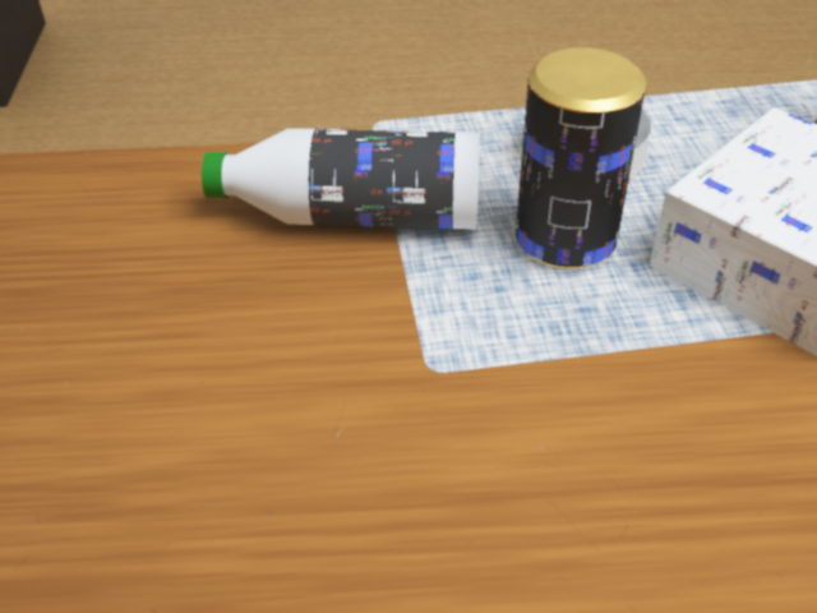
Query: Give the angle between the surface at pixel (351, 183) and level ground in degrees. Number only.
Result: 60
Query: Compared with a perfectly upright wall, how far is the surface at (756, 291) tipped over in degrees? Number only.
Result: 0
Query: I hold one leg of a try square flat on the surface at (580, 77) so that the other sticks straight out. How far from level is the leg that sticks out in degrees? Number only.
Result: 90
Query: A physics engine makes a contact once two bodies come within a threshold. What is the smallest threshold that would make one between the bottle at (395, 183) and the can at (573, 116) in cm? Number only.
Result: 2.6
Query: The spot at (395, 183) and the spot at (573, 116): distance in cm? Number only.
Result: 12.3
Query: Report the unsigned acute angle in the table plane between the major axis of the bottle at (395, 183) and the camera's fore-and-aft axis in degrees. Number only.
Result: 86
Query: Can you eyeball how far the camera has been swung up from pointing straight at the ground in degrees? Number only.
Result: 46
